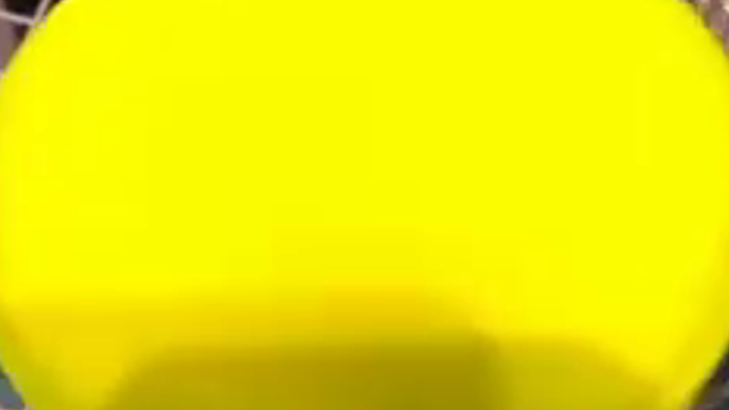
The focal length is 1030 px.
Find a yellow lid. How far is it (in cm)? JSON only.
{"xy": [367, 183], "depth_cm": 8.6}
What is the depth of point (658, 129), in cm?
8.8
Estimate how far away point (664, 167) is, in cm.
8.7
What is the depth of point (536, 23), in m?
0.09
